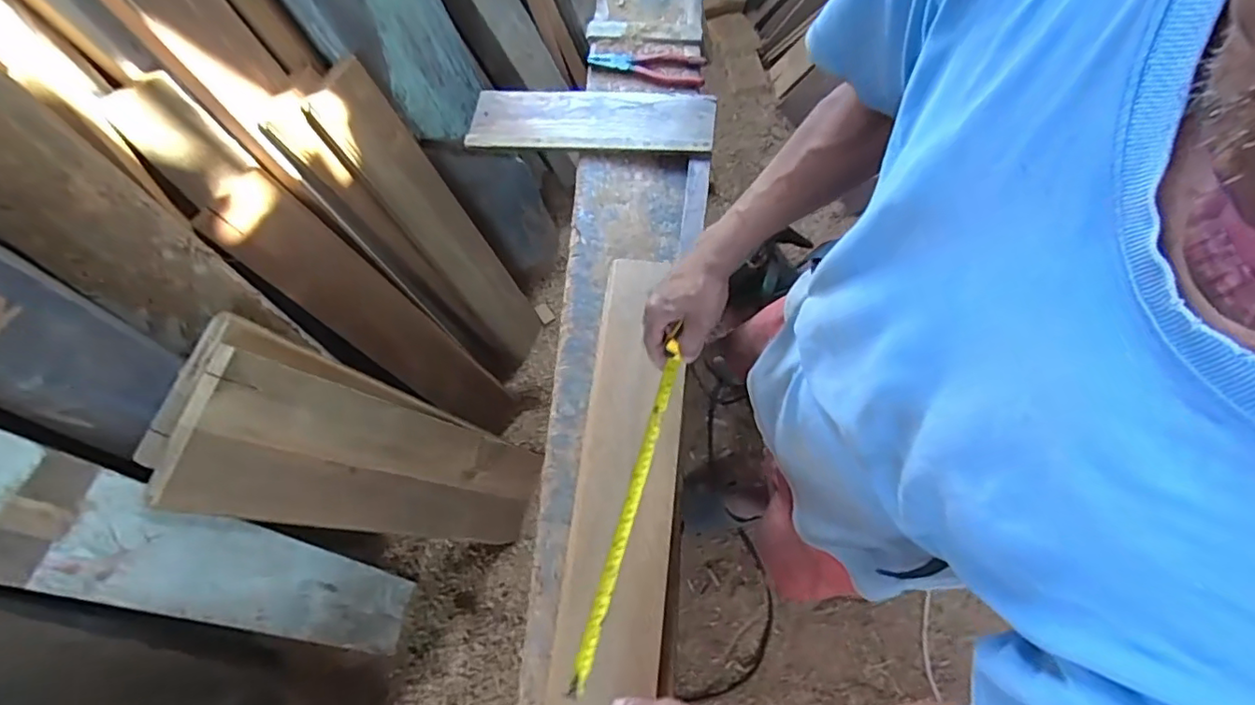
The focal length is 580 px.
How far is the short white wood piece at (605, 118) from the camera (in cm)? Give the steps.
Opposite edges: (471, 119), (714, 126)
Physical span parallel to the image plane ≈ 39.3 cm
Span in pixels = √((714 - 471)² + (126 - 119)²) = 243 px
Distance = focal length · physical span / span in pixels = 580 · 39.3 / 243 = 93.8 cm
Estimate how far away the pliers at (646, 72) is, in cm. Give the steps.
Opposite edges: (586, 62), (699, 73)
Physical span parallel to the image plane ≈ 18.8 cm
Span in pixels = √((699 - 586)² + (73 - 62)²) = 114 px
Distance = focal length · physical span / span in pixels = 580 · 18.8 / 114 = 95.6 cm
